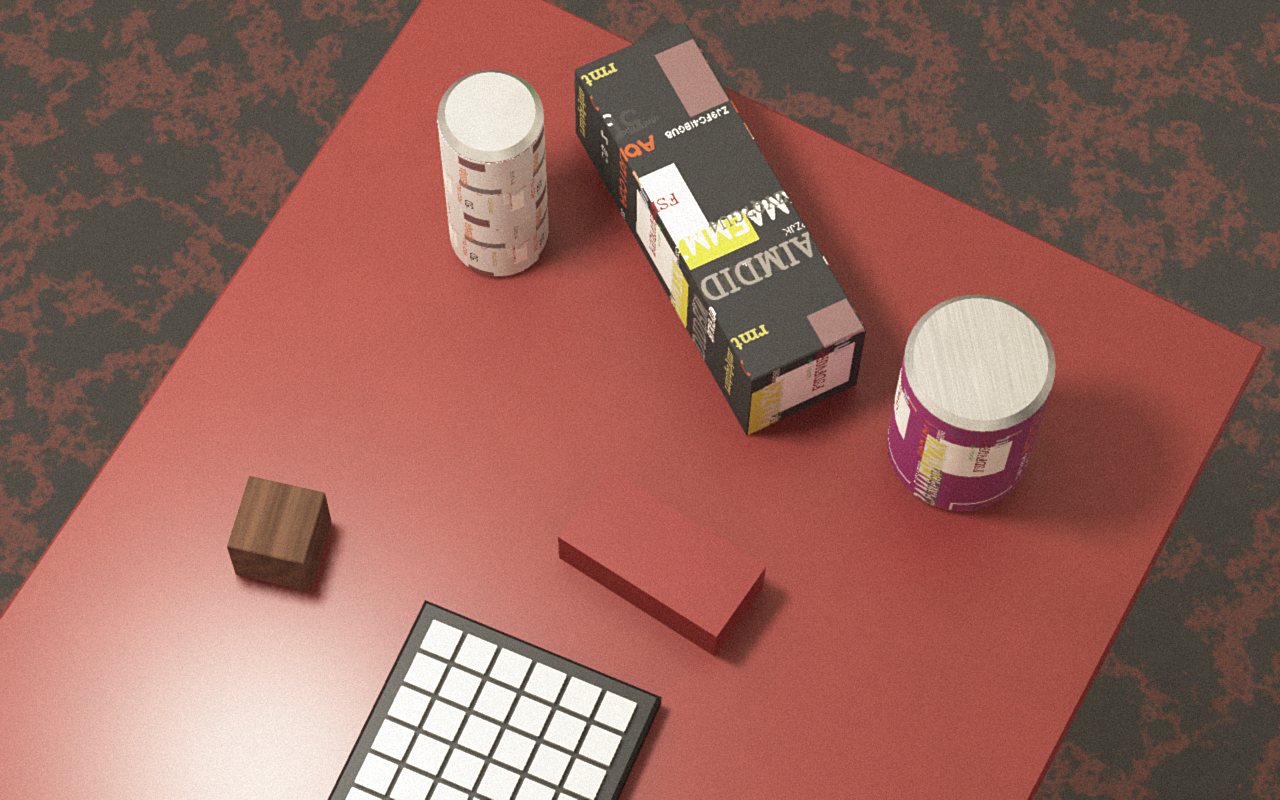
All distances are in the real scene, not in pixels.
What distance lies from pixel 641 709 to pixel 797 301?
0.725 ft

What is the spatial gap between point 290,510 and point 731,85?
45.16 inches

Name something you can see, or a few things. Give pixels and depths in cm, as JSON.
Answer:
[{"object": "can", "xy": [969, 401], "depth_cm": 145.2}]

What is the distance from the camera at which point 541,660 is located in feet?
4.909

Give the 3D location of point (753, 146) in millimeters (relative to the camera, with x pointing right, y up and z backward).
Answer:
(59, 132, -1555)

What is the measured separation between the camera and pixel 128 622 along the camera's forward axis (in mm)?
1518

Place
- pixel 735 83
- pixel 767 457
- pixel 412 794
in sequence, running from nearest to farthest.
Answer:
pixel 412 794 → pixel 767 457 → pixel 735 83

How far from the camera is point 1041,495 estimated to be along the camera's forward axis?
1.551 m

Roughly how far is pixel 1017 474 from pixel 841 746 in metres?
0.167

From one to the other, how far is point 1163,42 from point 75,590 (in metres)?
1.362

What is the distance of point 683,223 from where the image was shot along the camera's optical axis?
60.49 inches

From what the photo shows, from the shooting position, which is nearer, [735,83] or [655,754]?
[655,754]

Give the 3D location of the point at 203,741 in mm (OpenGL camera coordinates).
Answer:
(-218, -170, -1492)

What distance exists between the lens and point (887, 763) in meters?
1.490

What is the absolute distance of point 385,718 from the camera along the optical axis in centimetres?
148.3

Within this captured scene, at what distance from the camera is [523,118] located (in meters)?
1.487

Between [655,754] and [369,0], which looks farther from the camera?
[369,0]

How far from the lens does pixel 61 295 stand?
2483 millimetres
